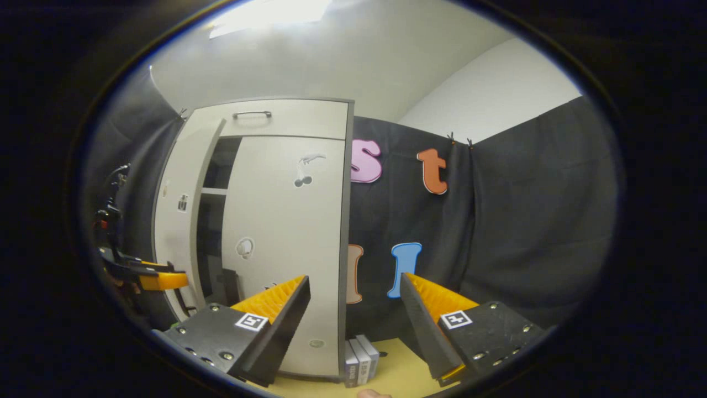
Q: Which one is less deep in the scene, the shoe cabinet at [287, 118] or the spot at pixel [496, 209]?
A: It's the shoe cabinet at [287, 118].
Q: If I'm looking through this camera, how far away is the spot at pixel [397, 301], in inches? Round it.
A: Approximately 26 inches.
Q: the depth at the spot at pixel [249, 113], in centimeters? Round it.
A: Roughly 35 centimeters.
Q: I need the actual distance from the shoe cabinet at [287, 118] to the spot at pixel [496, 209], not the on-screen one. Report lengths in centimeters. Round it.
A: Around 93 centimeters.
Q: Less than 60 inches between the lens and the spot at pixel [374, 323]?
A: yes
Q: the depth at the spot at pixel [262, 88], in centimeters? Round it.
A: Depth: 138 centimeters.
